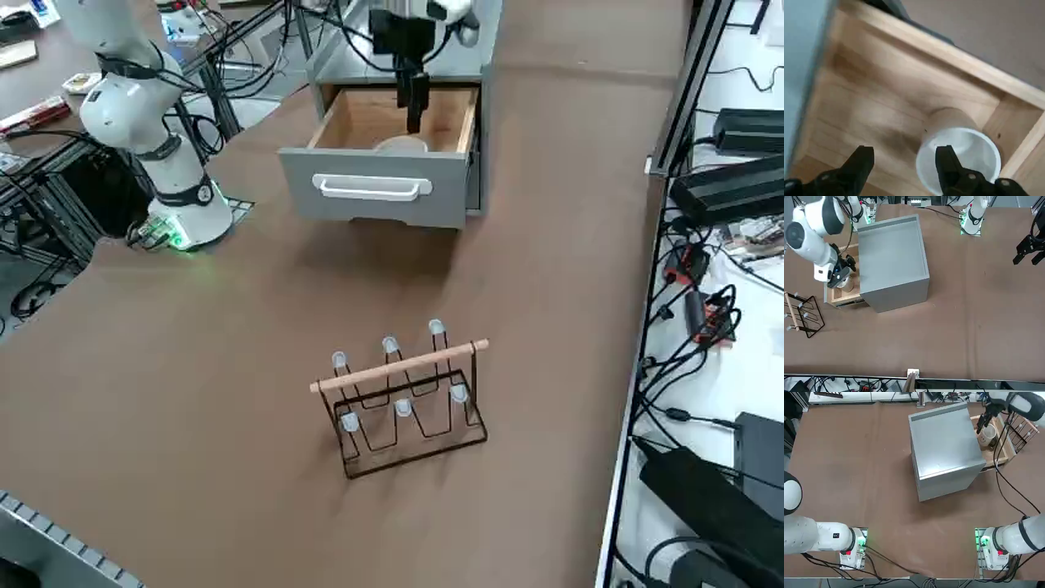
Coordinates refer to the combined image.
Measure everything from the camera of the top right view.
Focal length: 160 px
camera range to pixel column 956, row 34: 38.3 centimeters.
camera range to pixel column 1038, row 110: 16.8 centimeters.
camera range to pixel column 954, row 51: 14.5 centimeters.
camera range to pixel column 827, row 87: 26.7 centimeters.
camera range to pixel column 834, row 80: 26.2 centimeters.
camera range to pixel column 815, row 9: 8.8 centimeters.
